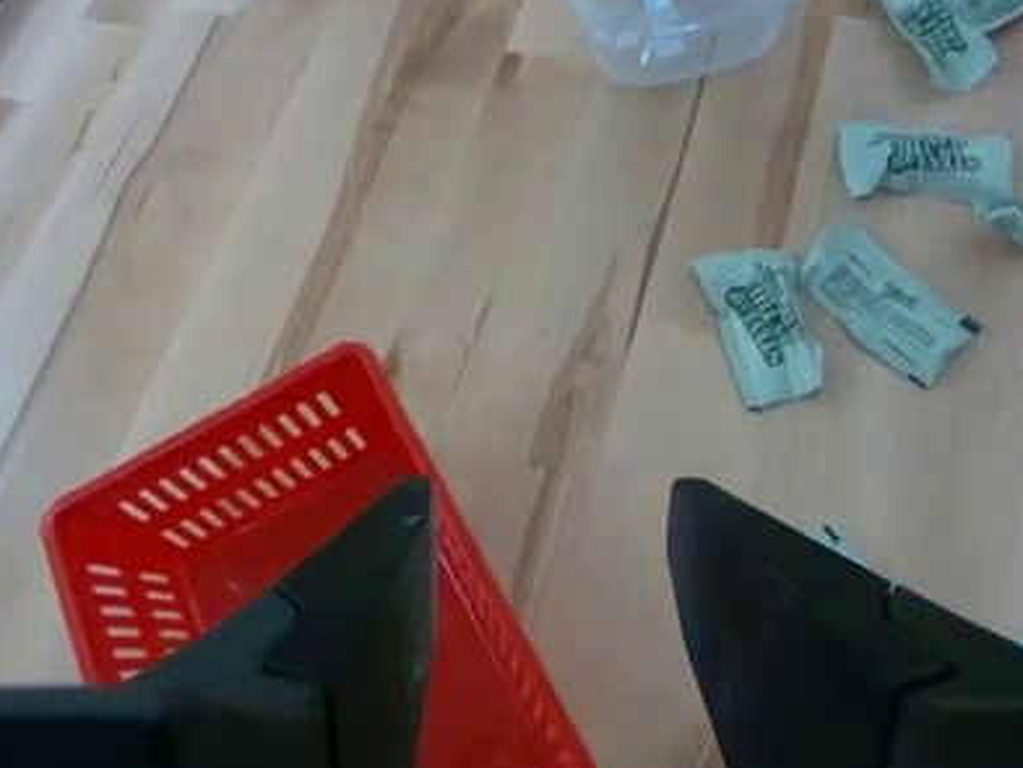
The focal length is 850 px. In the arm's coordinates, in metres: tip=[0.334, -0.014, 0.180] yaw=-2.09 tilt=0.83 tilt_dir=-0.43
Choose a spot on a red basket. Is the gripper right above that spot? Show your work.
Red basket: pixel (173, 540)
Spot straight below the gripper: (569, 680)
Error right in the picture ≈ -0.132 m
Error up in the picture ≈ 0.046 m
Picture right, in the arm's axes = (cos(yaw), sin(yaw)) = (cos(-2.09), sin(-2.09)) = (-0.496, -0.868)
Picture up, in the arm's axes = (-sin(yaw), cos(yaw)) = (0.868, -0.496)
Move = error right × picture right + error up × picture up = -0.132 × (-0.496, -0.868) + 0.046 × (0.868, -0.496) = (0.105, 0.092) m
Target = tip + move = (0.334, -0.014) + (0.105, 0.092) = (0.439, 0.078) m
Distance to move = √(0.105² + 0.092²) = 0.140 m
Lined up (within 0.02 m)? 0.140 ≥ 0.02, so no
